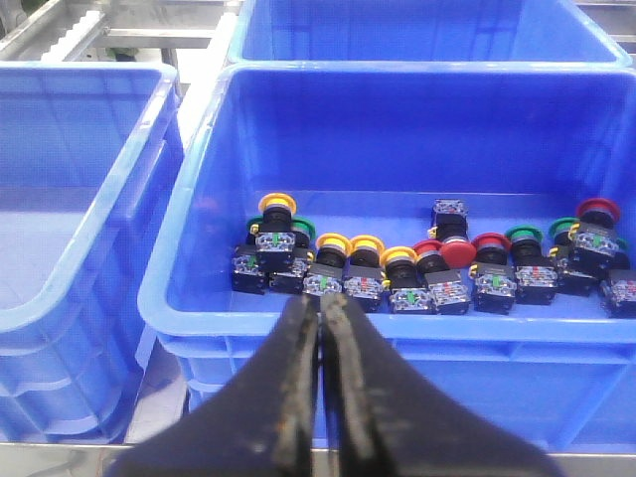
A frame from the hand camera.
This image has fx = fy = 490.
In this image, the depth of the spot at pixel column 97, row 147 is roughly 22.0 in.
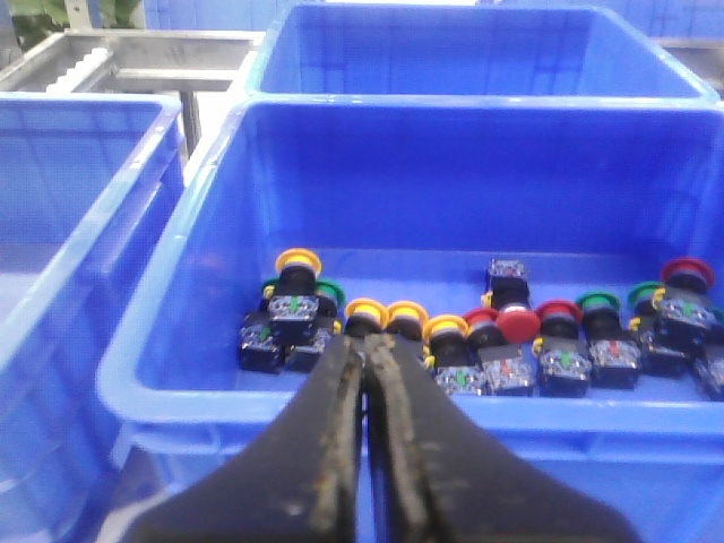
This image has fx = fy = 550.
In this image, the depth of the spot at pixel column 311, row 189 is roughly 20.7 in.
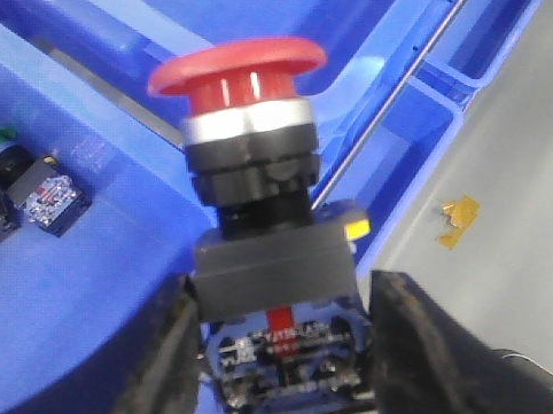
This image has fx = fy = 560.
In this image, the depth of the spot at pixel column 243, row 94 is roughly 4.4 in.
